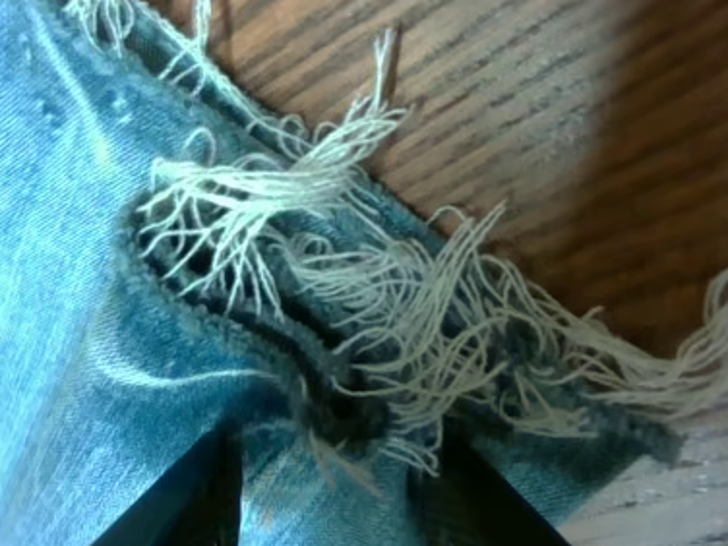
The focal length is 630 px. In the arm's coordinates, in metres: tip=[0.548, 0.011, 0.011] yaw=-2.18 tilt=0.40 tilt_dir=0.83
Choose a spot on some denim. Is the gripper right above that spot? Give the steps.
Denim: at (28, 409)
Where the gripper would land: (335, 453)
Error right in the picture ≈ -0.079 m
Error up in the picture ≈ -0.022 m (measured in the arm's xy plane; from this camera angle, the point appears above the landing spot)
Picture right, in the arm's axes = (cos(yaw), sin(yaw)) = (cos(-2.18), sin(-2.18)) = (-0.572, -0.820)
Picture up, in the arm's axes = (-sin(yaw), cos(yaw)) = (0.820, -0.572)
Move = error right × picture right + error up × picture up = -0.079 × (-0.572, -0.820) + (-0.022) × (0.820, -0.572) = (0.027, 0.077) m
Goal = tip + move = (0.548, 0.011) + (0.027, 0.077) = (0.575, 0.088) m
Length of the move = √(0.027² + 0.077²) = 0.082 m
Lined up (within 0.02 m)? 0.082 ≥ 0.02, so no
